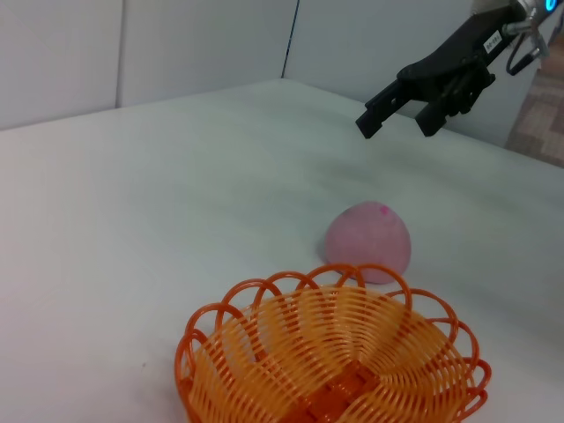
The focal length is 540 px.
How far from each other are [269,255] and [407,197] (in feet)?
0.672

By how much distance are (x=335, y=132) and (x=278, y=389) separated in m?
0.465

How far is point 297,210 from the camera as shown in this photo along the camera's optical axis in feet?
1.506

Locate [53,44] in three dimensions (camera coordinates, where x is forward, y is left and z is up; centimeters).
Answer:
(48.7, 20.0, 15.2)

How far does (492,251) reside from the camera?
0.464 metres

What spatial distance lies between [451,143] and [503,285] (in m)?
0.365

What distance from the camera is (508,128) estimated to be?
764 mm

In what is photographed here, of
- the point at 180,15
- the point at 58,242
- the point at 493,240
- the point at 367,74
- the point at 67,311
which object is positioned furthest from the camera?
the point at 367,74

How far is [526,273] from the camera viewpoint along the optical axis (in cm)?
43.9

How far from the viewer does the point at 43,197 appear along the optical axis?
394 millimetres

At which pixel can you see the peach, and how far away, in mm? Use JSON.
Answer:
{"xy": [367, 241], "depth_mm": 357}

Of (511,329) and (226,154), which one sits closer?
(511,329)

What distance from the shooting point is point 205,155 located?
0.526 m

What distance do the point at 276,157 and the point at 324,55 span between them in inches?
13.70

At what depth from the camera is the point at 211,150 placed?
0.541 m

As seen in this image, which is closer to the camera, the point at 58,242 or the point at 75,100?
the point at 58,242

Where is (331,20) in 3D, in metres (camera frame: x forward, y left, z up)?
(0.818, -0.085, 0.293)

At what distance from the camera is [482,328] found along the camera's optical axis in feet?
1.176

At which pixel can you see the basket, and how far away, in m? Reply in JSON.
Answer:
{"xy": [330, 353], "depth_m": 0.289}
